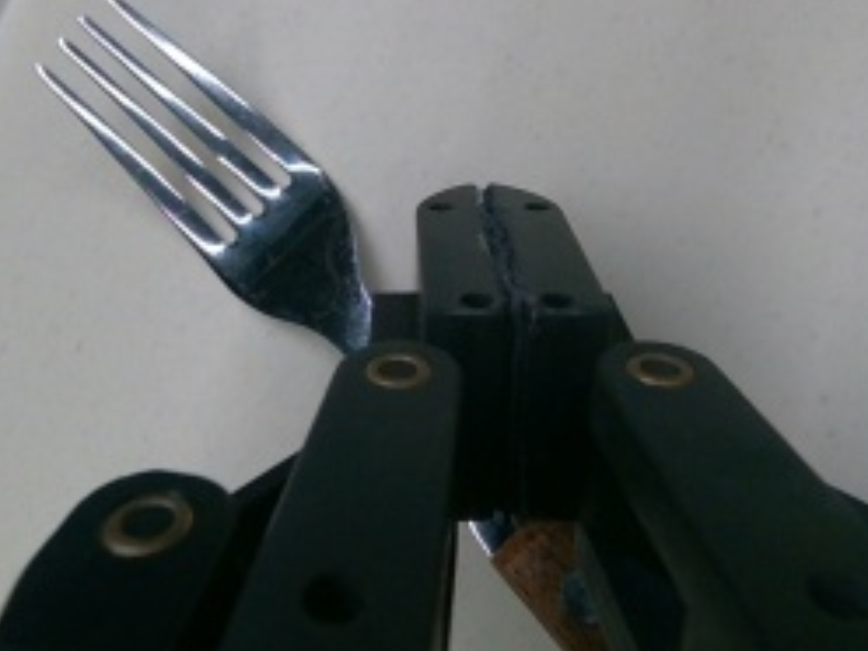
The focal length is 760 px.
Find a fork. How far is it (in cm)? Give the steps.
Location: (285, 253)
Endpoints: (179, 225), (275, 128)
Span in the image = sqrt((275 - 179)**2 + (225 - 128)**2) = 136 px
True span ~ 2.3 cm
Distance from the camera = focal length * true span / span in the image = 760 * 2.3 / 136 = 12.9 cm
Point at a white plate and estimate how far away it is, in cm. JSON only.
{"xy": [813, 71], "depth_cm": 10.5}
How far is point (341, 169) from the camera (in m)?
0.124
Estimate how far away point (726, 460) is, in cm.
6.3
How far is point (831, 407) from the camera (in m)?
0.093
